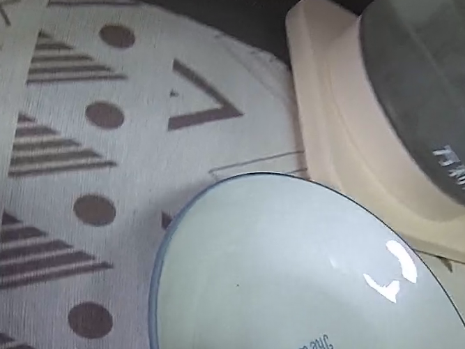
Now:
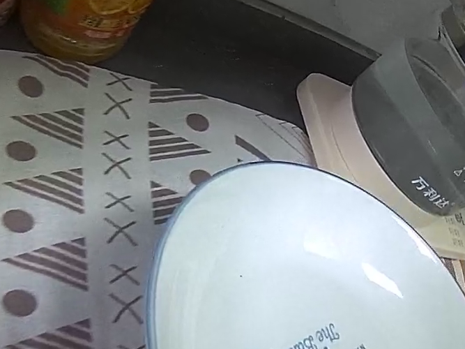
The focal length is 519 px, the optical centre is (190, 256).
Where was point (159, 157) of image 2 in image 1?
[43, 80]
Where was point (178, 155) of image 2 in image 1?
[75, 79]
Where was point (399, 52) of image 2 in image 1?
out of view
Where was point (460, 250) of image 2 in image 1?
out of view
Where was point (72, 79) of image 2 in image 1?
out of view
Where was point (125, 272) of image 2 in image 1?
out of view
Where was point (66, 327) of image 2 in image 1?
out of view
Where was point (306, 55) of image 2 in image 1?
out of view
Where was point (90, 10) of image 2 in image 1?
out of view
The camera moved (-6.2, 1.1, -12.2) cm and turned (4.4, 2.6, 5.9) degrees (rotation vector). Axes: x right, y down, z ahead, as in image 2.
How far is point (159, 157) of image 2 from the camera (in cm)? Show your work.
Same point in image 1: (43, 80)
Lens distortion: too large to triangulate
Depth by eye ~ 34.3 cm
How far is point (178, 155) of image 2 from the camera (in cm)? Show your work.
Same point in image 1: (75, 79)
Lens distortion: too large to triangulate
Depth by eye ~ 35.1 cm
